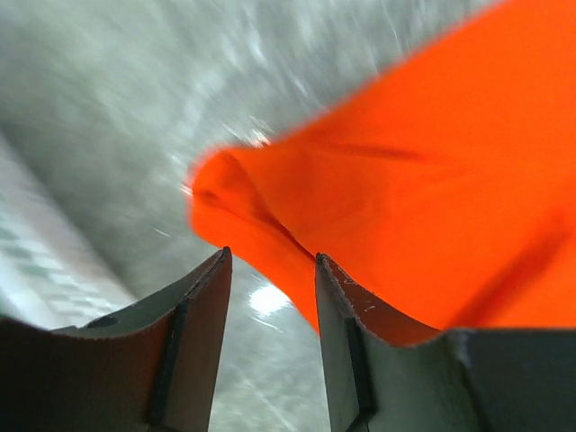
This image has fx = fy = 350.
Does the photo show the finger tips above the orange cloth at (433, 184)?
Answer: No.
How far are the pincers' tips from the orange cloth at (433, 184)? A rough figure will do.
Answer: Approximately 133 millimetres.
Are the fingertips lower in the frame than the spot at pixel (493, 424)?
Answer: No.
